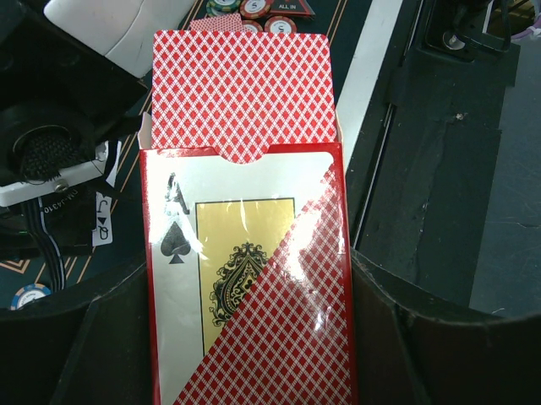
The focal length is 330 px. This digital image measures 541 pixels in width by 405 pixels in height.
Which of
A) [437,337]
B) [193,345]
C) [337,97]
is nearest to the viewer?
[437,337]

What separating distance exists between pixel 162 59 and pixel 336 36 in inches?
14.66

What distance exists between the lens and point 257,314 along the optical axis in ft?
0.330

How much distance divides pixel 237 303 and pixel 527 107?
486 mm

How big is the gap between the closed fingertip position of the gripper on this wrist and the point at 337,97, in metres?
0.306

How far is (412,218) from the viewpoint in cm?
37.5

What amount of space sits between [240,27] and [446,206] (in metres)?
0.326

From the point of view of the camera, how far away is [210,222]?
10.2 cm

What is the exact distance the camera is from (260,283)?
0.332ft

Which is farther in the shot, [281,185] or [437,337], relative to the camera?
[281,185]

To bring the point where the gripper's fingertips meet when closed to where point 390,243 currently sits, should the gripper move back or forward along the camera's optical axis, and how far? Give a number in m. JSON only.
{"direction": "forward", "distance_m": 0.218}

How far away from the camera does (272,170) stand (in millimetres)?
106

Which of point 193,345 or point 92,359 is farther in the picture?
point 193,345

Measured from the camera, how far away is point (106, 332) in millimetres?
76

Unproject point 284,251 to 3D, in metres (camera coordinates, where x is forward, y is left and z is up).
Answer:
(0.103, -0.005, -0.014)

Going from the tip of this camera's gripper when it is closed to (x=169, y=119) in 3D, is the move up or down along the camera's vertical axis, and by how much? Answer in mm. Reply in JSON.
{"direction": "up", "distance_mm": 45}

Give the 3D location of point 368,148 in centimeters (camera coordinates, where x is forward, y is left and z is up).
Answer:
(39.4, -11.9, 6.9)

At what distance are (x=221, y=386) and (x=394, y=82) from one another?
16.34 inches

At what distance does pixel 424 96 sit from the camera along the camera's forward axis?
1.344 feet

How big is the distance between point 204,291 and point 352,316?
46mm

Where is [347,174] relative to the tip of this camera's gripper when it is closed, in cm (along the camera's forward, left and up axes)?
(23.6, -9.7, 5.4)

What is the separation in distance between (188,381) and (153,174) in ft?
0.208

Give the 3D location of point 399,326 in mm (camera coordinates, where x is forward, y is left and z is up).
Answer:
(67, -26, -24)

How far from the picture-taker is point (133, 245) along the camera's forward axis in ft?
1.140

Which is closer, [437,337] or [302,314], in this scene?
[437,337]

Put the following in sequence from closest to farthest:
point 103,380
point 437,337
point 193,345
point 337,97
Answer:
point 437,337, point 103,380, point 193,345, point 337,97

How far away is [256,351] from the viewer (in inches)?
3.94
